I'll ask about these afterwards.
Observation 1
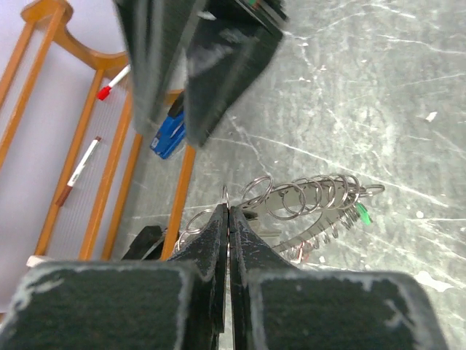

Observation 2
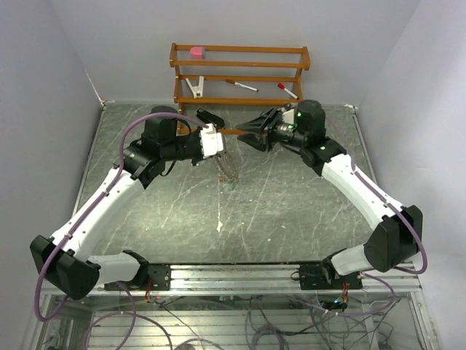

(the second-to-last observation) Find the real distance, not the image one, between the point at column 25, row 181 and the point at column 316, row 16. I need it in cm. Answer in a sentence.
My estimate is 61.8 cm.

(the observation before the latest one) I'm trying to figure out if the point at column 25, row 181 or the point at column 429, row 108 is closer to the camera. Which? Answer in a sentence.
The point at column 429, row 108 is nearer the lens.

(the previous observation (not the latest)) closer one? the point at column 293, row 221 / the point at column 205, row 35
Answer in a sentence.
The point at column 205, row 35 is in front.

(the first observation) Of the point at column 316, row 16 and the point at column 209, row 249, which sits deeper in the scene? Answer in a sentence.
The point at column 316, row 16 is more distant.

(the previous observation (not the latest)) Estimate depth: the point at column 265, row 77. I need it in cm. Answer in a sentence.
The camera is 56.9 cm from the point at column 265, row 77.

